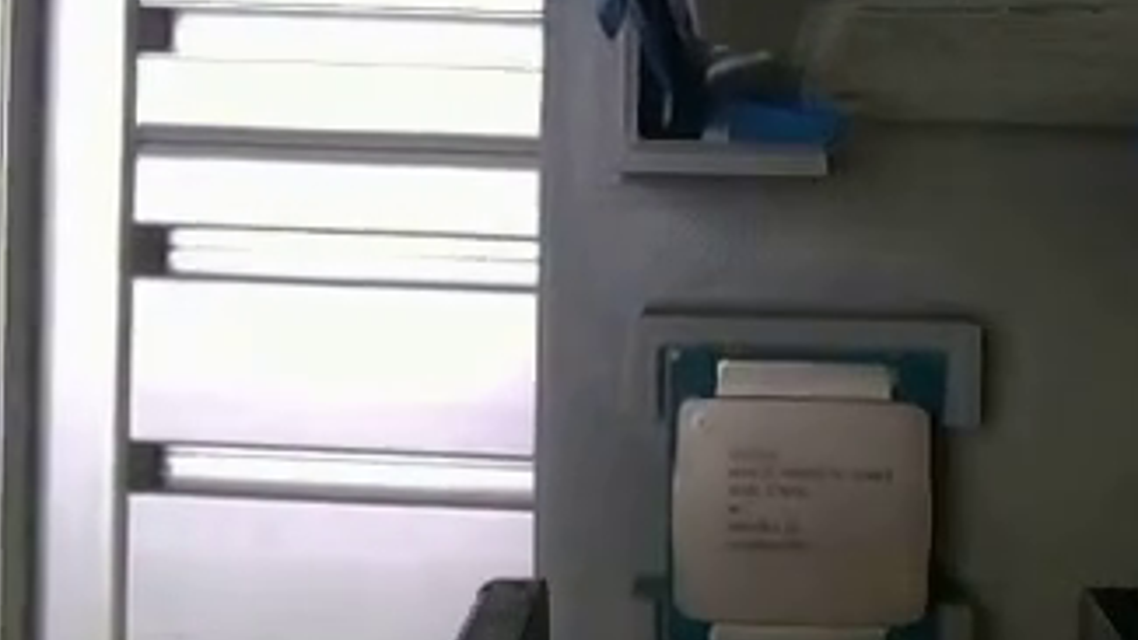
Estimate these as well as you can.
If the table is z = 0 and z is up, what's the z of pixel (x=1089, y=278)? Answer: Its height is 0 mm.
